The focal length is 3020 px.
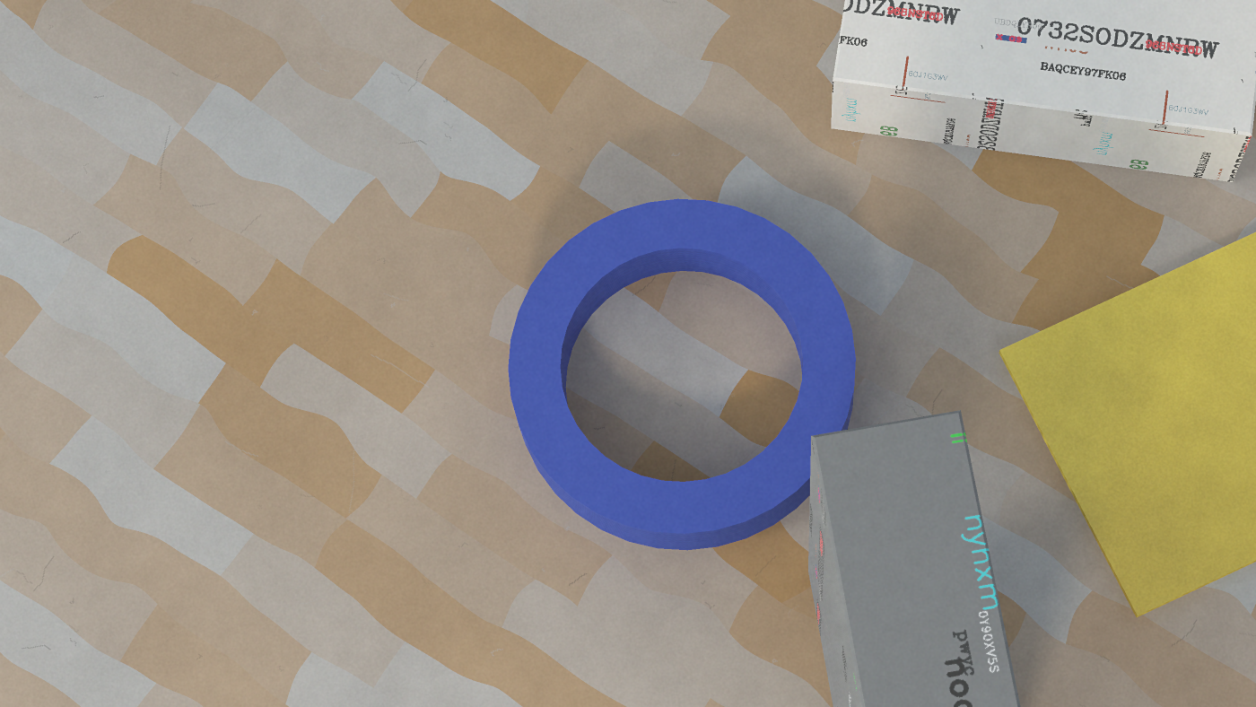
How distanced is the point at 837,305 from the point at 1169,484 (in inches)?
4.66

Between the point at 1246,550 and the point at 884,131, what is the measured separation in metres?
0.178

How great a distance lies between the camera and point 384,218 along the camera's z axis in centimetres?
98.8

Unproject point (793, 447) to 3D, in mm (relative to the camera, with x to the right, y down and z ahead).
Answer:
(51, 29, 935)

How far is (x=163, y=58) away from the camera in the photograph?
1.008 meters

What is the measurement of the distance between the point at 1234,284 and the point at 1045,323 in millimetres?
61

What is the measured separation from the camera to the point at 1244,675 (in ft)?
3.058

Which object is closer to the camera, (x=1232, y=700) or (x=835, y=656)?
(x=835, y=656)

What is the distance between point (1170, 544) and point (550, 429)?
197mm

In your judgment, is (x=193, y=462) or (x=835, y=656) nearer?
(x=835, y=656)

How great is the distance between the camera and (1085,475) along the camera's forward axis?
3.112ft

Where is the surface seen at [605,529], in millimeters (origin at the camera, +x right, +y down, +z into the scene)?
(-7, 56, 952)

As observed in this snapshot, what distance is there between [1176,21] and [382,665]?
1.050 feet

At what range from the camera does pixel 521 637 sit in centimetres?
94.7

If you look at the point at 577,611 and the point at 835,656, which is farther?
the point at 577,611

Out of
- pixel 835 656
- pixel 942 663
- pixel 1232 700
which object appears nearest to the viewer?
pixel 942 663

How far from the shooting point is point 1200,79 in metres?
0.939

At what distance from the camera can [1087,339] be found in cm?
96.1

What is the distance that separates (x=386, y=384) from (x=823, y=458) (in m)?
0.231

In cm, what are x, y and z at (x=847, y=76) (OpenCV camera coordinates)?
(6.9, -8.7, 94.5)

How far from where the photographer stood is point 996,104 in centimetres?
94.3

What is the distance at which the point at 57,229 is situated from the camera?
0.993m

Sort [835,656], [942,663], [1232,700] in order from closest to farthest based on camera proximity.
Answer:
1. [942,663]
2. [835,656]
3. [1232,700]
